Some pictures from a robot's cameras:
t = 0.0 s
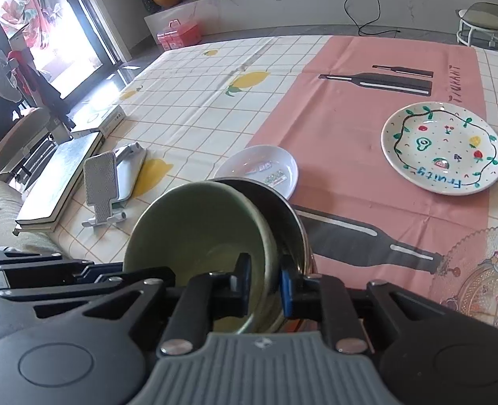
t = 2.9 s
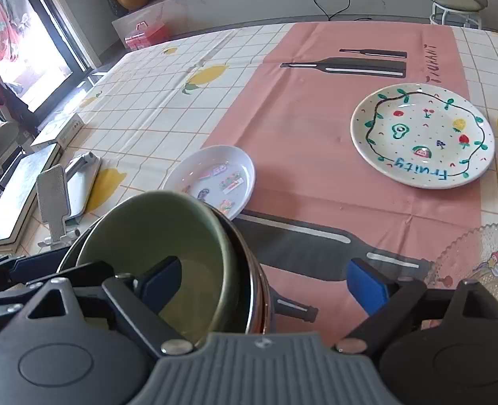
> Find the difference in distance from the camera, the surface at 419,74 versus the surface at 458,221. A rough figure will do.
110 millimetres
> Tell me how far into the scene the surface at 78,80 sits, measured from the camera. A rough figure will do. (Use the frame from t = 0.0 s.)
2339 millimetres
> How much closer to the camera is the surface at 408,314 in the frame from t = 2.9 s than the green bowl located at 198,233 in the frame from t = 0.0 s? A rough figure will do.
101 millimetres
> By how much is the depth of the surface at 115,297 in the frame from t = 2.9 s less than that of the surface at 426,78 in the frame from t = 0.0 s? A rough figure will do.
286 millimetres
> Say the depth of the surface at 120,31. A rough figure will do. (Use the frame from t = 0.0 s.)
2222 millimetres
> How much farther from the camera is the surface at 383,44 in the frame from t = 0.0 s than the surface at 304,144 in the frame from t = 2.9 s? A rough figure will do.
164 millimetres
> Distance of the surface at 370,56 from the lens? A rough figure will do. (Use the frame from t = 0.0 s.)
439 millimetres
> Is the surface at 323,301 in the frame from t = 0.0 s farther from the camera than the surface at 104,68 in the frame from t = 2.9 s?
No
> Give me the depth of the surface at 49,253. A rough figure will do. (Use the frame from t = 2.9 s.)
180 millimetres
